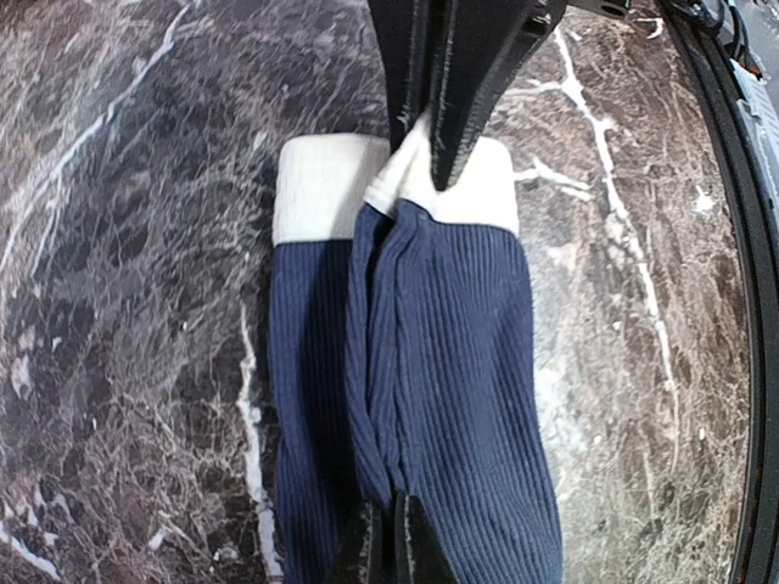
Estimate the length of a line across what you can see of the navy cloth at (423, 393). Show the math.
Physical span ≈ 7.8 cm
Endpoints: (276, 400), (532, 389)
Span in the image = √((532 − 276)² + (400 − 389)²) = 256 px
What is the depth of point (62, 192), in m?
0.14
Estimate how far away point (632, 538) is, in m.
0.13
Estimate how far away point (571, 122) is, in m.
0.18
